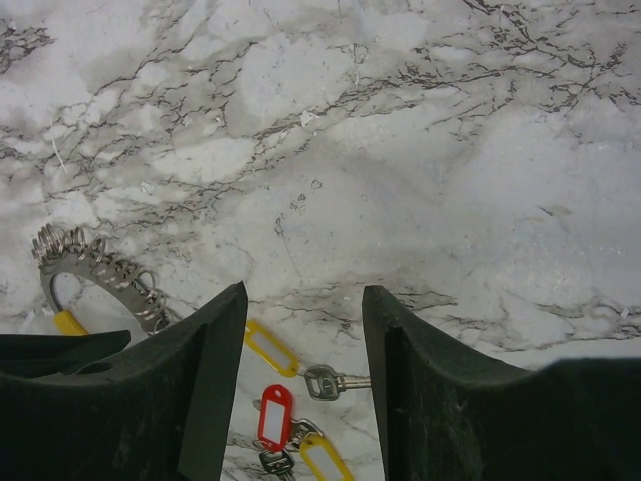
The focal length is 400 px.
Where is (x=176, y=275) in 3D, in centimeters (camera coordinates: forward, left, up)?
(27.3, 10.1, -2.3)

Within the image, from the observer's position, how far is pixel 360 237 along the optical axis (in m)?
0.225

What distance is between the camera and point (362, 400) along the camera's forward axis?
249 mm

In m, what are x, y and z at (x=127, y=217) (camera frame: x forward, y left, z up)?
(0.275, 0.136, 0.017)

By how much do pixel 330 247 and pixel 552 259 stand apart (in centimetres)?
11.6

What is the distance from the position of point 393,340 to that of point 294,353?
0.174 m

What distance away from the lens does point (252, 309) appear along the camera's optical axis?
25.9 centimetres

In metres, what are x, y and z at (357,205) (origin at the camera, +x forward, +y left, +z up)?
(0.221, -0.019, 0.020)

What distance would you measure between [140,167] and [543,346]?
10.45 inches

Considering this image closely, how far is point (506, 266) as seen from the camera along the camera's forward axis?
0.667ft

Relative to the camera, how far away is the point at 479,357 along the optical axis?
0.261 feet

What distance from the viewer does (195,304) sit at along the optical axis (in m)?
0.273

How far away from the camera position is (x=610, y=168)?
0.179 m

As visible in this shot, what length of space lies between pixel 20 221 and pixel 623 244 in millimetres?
404

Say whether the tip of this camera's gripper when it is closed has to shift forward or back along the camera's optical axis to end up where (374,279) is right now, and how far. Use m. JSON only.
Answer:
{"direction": "forward", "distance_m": 0.078}

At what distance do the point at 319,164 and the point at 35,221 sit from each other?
0.240 meters

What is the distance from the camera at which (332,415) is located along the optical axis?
25.9 cm

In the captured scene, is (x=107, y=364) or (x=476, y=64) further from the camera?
(x=476, y=64)

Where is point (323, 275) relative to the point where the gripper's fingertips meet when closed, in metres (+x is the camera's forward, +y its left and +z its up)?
(0.088, -0.007, -0.001)

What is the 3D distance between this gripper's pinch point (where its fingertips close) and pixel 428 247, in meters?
0.092

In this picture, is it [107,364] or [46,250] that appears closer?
[107,364]

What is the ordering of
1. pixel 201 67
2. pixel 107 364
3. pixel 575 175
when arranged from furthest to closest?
pixel 201 67
pixel 575 175
pixel 107 364

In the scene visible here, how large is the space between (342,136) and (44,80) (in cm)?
21.8

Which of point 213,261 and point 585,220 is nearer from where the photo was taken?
point 585,220

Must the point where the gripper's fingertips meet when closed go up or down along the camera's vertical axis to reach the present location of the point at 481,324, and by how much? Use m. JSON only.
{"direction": "down", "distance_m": 0.026}

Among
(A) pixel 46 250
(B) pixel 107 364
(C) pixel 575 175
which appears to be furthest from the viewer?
(A) pixel 46 250

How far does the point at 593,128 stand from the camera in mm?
178
